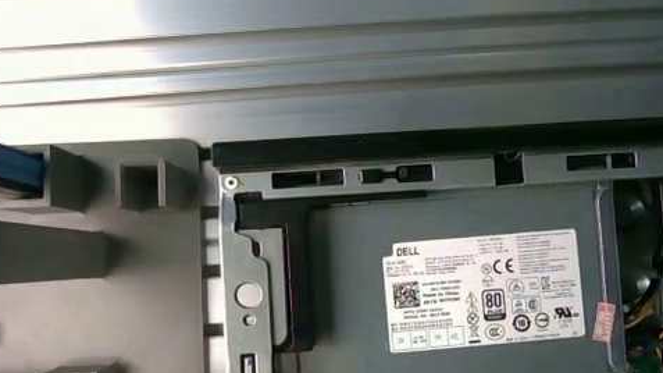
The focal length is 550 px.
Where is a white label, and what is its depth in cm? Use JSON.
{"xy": [503, 288], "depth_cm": 21.6}
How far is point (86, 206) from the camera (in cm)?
36.6
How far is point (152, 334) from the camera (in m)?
0.364
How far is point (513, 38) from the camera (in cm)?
38.2
